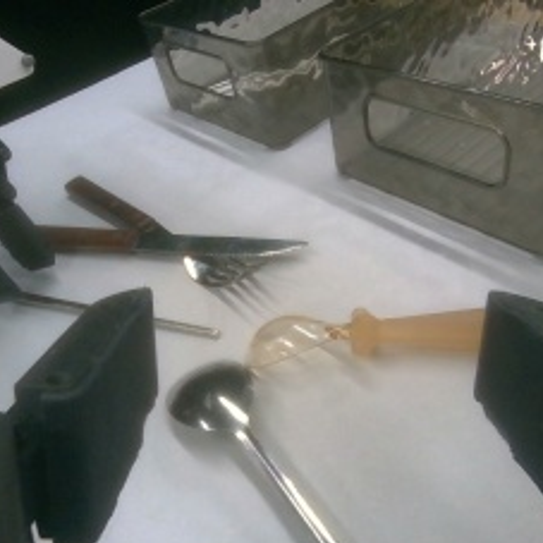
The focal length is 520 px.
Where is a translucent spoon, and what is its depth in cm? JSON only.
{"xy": [441, 331], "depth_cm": 21.6}
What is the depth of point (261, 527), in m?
0.18
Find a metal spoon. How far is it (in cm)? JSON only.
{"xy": [211, 395], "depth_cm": 21.6}
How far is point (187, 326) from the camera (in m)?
0.26
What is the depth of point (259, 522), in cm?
18.7
